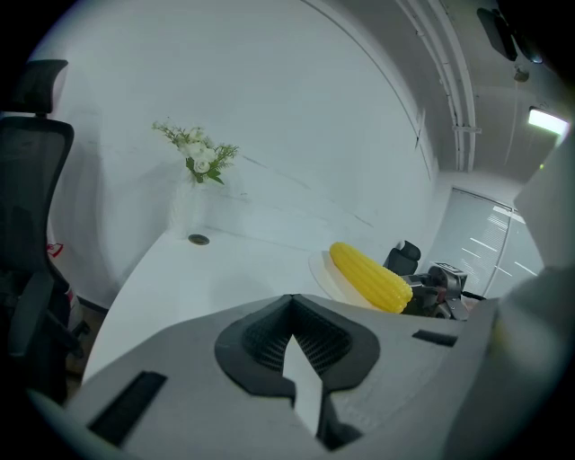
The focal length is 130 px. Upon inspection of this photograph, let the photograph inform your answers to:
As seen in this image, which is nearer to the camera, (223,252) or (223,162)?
(223,162)

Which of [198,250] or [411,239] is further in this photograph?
[411,239]

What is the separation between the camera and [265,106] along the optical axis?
436 millimetres

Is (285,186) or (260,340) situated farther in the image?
(285,186)

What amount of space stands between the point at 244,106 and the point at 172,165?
35.4 cm

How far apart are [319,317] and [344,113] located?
0.90 m

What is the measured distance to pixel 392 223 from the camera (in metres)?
1.17

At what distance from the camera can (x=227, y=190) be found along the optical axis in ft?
1.65

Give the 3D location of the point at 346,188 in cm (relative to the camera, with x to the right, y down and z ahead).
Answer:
(34.2, -24.7, 75.1)

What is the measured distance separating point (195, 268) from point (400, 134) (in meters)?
1.58

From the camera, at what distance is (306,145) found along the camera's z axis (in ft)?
1.86

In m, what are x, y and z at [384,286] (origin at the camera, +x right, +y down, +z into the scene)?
(0.129, 0.077, 0.154)

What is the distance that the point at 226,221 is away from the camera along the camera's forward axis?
1.786 feet

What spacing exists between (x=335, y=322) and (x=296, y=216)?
0.63 metres

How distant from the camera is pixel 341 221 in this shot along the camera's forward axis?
0.83 metres

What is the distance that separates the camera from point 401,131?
0.81m

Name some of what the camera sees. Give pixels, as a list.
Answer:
- plate [323,269]
- corn [367,275]

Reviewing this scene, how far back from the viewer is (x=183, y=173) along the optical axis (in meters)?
0.31
